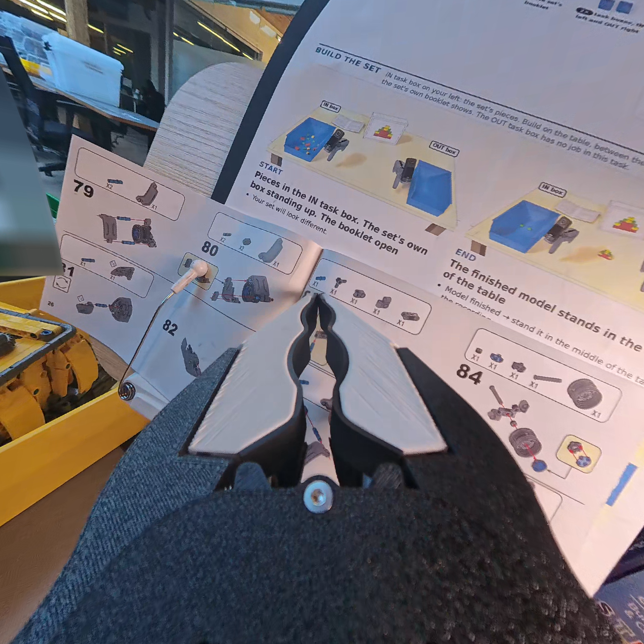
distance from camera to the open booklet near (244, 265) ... 16.6 centimetres
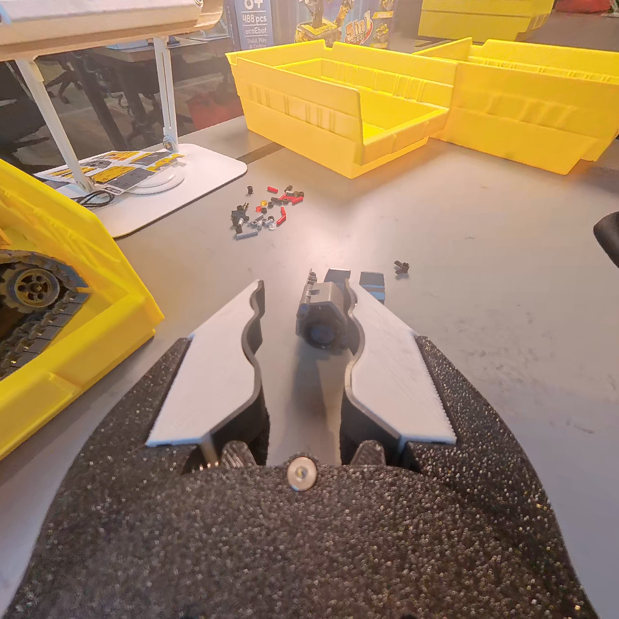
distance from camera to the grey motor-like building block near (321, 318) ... 17.3 centimetres
